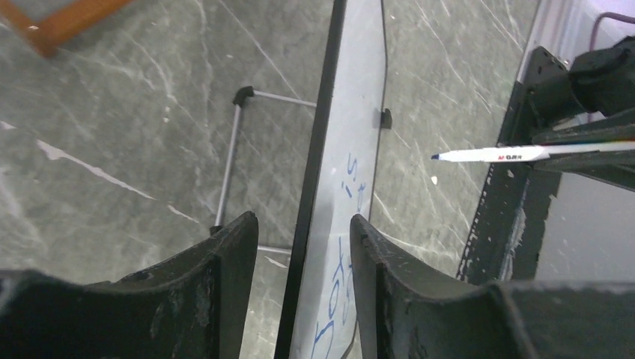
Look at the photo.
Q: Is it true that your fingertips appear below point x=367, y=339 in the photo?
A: No.
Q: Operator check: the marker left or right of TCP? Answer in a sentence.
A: Pretty sure it's right.
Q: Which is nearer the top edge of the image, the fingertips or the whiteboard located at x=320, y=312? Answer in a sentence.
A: The fingertips are closer to the top edge than the whiteboard located at x=320, y=312.
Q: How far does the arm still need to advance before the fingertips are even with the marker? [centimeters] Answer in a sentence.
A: It's 6.9 cm.
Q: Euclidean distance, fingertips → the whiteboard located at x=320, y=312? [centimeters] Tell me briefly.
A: Estimated at 5.1 cm.
